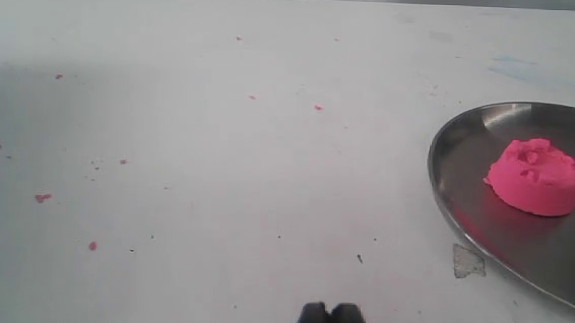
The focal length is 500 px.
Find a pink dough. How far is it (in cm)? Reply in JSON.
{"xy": [533, 176], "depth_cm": 36.4}
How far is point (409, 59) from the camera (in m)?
0.559
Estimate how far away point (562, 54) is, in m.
0.608
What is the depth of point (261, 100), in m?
0.461
